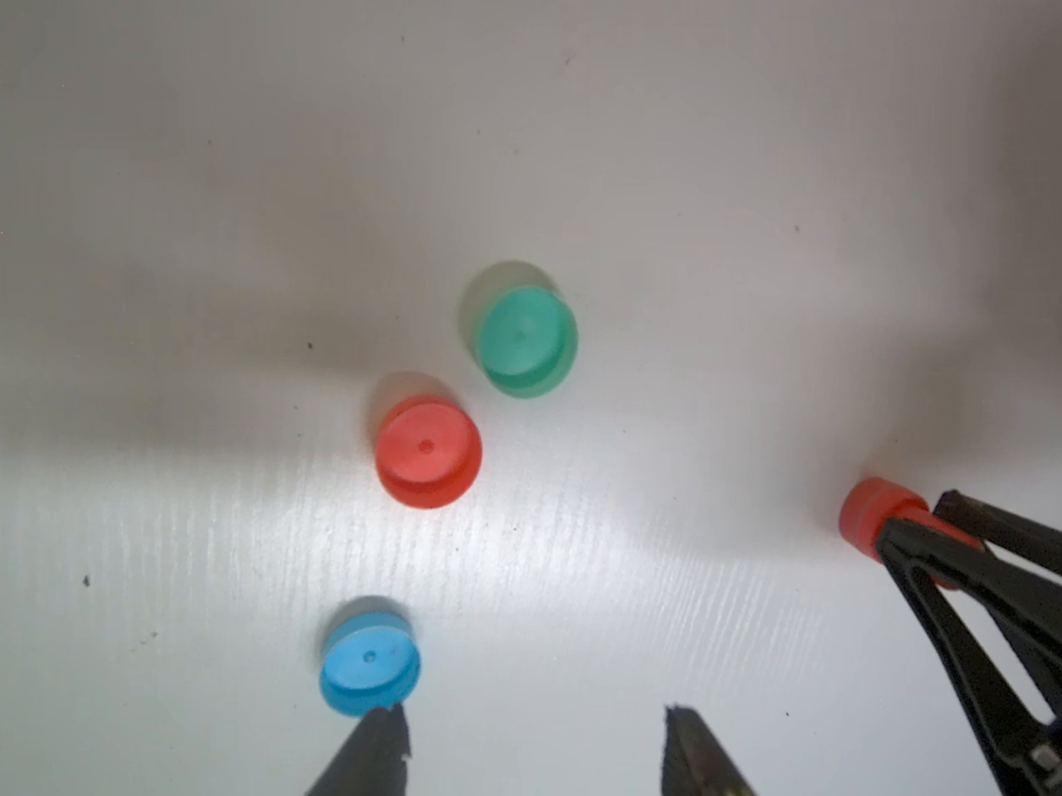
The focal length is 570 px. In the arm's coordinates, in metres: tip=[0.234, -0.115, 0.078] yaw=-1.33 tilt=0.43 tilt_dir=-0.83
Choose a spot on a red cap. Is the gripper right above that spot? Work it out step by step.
Red cap: at (427, 452)
Where the gripper would land: (439, 548)
Error right in the picture ~ -0.003 m
Error up in the picture ~ 0.027 m
Picture right, in the arm's axes = (cos(yaw), sin(yaw)) = (cos(-1.33), sin(-1.33)) = (0.238, -0.971)
Picture up, in the arm's axes = (-sin(yaw), cos(yaw)) = (0.971, 0.238)
Move = error right * picture right + error up * picture up = -0.003 * (0.238, -0.971) + 0.027 * (0.971, 0.238) = (0.026, 0.009) m
New position = tip + move = (0.234, -0.115) + (0.026, 0.009) = (0.260, -0.106) m
Length of the move = sqrt(0.026**2 + 0.009**2) = 0.028 m
Lined up (within 0.02 m)? 0.028 >= 0.02, so no
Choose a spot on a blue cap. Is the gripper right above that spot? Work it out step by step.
Blue cap: at (371, 667)
Where the gripper would land: (439, 548)
Error right in the picture ~ -0.020 m
Error up in the picture ~ -0.029 m
Picture right, in the arm's axes = (cos(yaw), sin(yaw)) = (cos(-1.33), sin(-1.33)) = (0.238, -0.971)
Picture up, in the arm's axes = (-sin(yaw), cos(yaw)) = (0.971, 0.238)
Move = error right * picture right + error up * picture up = -0.020 * (0.238, -0.971) + (-0.029) * (0.971, 0.238) = (-0.033, 0.013) m
New position = tip + move = (0.234, -0.115) + (-0.033, 0.013) = (0.201, -0.102) m
Length of the move = sqrt((-0.033)**2 + 0.013**2) = 0.035 m
Lined up (within 0.02 m)? 0.035 >= 0.02, so no
